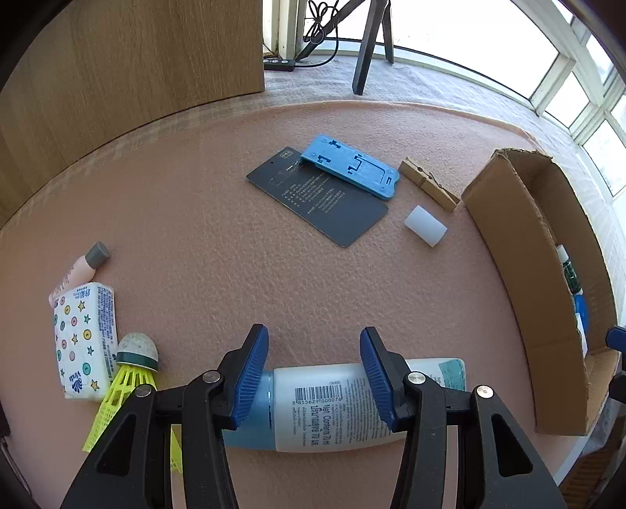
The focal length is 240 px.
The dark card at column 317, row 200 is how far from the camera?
around 0.166 meters
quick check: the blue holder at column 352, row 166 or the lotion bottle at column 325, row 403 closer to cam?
the lotion bottle
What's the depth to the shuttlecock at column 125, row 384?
around 0.085 meters
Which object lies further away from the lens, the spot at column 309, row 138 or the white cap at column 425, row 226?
the spot at column 309, row 138
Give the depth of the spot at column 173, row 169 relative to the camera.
around 0.169 meters
